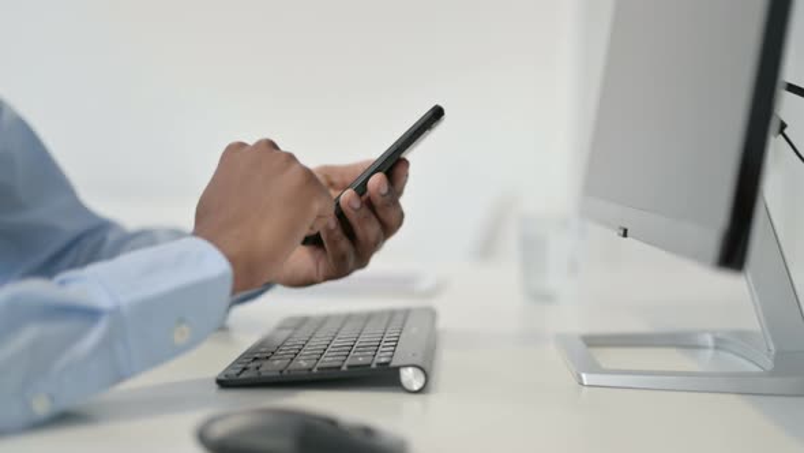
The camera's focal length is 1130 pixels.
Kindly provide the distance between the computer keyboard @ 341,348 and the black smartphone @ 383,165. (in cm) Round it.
Straight line: 17cm.

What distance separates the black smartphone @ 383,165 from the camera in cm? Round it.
88cm, roughly.

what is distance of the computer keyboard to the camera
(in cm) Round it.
The camera is 77cm from the computer keyboard.

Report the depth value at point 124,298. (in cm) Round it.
Its depth is about 66cm.

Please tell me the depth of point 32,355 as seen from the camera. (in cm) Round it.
Somewhere near 65cm.

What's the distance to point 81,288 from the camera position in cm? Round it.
The camera is 67cm from point 81,288.

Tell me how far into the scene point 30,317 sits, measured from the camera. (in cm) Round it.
I'd estimate 65cm.

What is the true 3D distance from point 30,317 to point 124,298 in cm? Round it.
About 5cm, straight-line.

